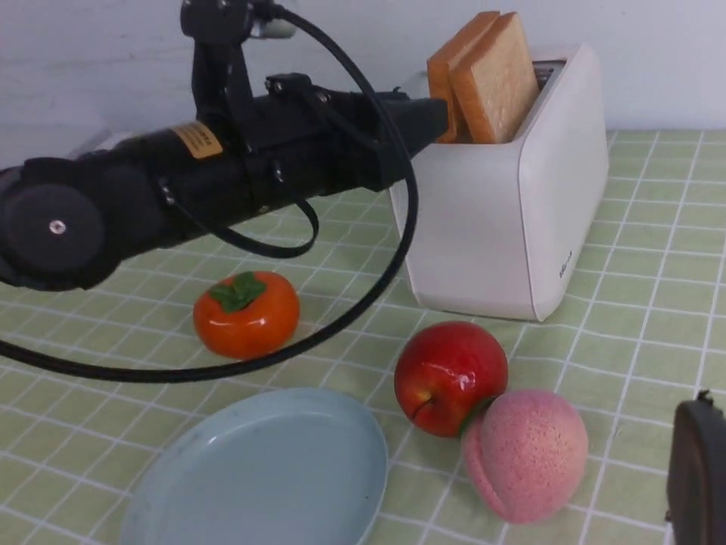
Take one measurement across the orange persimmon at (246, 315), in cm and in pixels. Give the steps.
True size ≈ 8.9 cm
Edges: (200, 339), (295, 292)
Apparent size = √((295 − 200)² + (339 − 292)²) = 106 px
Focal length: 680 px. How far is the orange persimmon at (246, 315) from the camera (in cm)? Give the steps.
Distance = focal length × true size / apparent size = 680 × 8.9 / 106 = 57.1 cm
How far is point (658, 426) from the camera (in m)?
0.48
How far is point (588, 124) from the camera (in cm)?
58.9
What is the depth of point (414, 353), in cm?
47.0
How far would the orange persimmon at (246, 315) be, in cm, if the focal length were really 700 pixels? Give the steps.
Distance = focal length × true size / apparent size = 700 × 8.9 / 106 = 58.8 cm
